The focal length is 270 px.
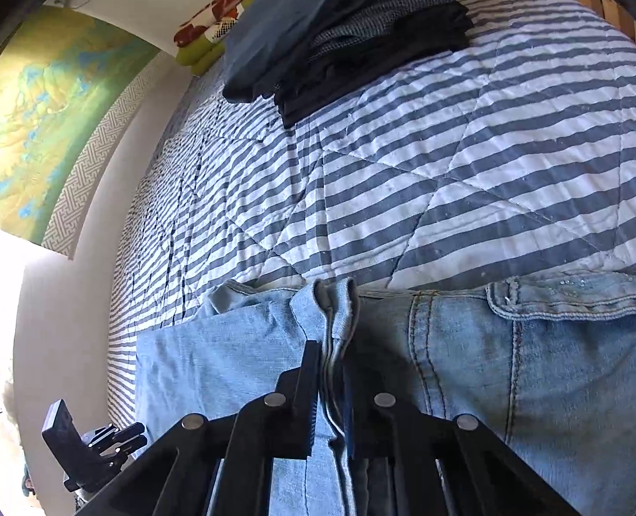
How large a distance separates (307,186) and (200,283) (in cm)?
17.6

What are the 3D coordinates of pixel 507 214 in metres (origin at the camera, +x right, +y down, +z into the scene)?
(0.100, -0.026, 0.117)

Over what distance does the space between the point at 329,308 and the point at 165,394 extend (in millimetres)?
264

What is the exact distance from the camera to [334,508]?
0.108 m

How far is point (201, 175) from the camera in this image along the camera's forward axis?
1.359ft

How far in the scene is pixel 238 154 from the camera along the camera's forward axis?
330 mm

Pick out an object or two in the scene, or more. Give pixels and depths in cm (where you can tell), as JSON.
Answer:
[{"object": "flapped back pocket", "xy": [579, 302]}, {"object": "jeans", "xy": [479, 368], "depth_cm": 9.3}]

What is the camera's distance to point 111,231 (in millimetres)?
890

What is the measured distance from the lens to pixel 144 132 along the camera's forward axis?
1.092 metres

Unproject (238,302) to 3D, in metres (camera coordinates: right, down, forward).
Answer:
(-0.060, 0.033, 0.197)

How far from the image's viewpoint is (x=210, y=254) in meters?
0.299

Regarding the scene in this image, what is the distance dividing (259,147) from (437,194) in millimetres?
226

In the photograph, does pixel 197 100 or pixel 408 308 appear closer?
pixel 408 308

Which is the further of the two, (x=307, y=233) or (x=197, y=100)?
(x=197, y=100)

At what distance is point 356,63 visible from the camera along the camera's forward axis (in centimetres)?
19.8

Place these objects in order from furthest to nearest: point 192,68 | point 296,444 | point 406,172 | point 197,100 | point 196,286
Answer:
point 192,68 > point 197,100 > point 196,286 > point 406,172 > point 296,444

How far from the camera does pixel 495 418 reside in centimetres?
8.2

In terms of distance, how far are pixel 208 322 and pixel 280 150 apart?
0.183m
